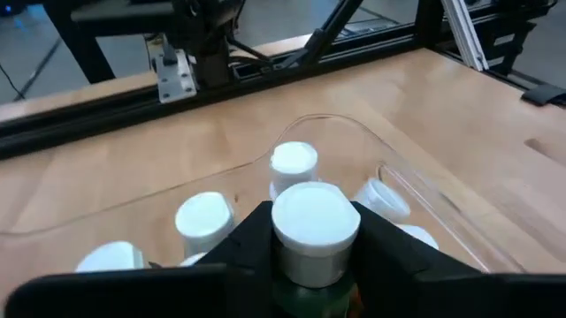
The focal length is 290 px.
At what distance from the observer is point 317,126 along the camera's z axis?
13.79 inches

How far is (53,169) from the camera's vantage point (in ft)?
1.100

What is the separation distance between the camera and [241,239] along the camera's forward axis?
7.4 centimetres

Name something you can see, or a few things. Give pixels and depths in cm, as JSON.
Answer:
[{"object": "shoulder", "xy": [309, 299], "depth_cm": 8.8}, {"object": "bin", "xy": [355, 133], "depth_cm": 33.3}, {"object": "white cap", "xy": [315, 216], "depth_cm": 8.9}]

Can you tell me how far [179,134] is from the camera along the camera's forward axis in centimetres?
36.4

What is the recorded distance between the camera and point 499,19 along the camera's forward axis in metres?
0.506

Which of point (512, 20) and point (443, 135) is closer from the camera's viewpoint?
point (443, 135)

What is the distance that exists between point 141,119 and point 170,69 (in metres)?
0.118

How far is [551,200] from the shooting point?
9.49 inches

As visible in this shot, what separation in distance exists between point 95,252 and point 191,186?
6.71 inches

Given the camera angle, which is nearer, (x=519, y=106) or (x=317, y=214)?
(x=317, y=214)

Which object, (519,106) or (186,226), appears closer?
(186,226)

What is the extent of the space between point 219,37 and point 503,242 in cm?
38.1

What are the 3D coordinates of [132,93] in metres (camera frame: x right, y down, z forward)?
(-0.225, -0.102, 0.419)

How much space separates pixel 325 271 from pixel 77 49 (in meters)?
0.886

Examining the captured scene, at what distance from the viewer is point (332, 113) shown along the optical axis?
1.208 feet

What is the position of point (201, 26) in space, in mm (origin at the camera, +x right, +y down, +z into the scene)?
(-106, -171, 358)

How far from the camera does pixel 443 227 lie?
233 mm
